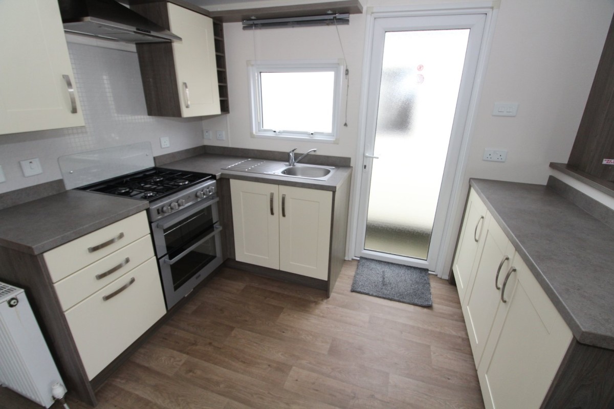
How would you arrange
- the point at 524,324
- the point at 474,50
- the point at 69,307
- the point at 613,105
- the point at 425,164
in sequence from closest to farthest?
the point at 524,324 → the point at 69,307 → the point at 613,105 → the point at 474,50 → the point at 425,164

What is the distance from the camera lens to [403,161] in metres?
2.46

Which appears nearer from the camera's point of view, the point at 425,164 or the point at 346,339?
the point at 346,339

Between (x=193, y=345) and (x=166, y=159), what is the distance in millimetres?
1572

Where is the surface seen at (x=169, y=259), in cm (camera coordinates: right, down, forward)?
(-91, 37, 189)

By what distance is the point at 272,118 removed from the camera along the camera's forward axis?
277 centimetres

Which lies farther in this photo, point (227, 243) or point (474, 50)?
point (227, 243)

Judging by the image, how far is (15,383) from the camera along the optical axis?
143 cm

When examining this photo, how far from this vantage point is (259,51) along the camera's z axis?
2512 millimetres

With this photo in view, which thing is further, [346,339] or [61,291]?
[346,339]

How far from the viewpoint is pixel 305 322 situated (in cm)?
210

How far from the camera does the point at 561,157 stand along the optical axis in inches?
80.1

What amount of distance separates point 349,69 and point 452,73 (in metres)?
0.78

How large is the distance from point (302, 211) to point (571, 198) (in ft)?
5.74

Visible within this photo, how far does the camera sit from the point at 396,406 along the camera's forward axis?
1.53 m

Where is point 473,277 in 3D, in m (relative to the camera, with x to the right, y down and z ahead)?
(1.10, 0.48, 1.89)

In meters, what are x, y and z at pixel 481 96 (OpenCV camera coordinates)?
(1.27, -0.79, 2.08)

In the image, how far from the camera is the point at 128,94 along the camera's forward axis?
215 cm

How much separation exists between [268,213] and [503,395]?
1736 mm

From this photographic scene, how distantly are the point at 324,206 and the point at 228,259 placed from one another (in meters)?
1.16

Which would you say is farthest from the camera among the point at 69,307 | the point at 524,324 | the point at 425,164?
the point at 425,164

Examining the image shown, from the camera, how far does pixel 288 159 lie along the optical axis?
2.70 m

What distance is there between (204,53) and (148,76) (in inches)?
18.6
